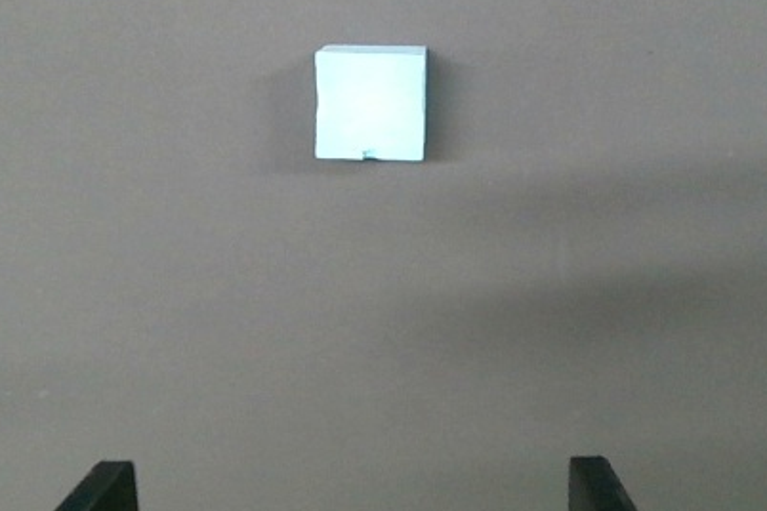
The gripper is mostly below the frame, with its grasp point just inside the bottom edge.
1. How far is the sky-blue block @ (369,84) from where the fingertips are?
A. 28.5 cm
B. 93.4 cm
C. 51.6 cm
A. 28.5 cm
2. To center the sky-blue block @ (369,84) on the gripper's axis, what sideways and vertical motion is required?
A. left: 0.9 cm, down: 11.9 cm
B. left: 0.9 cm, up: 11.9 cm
B. left: 0.9 cm, up: 11.9 cm
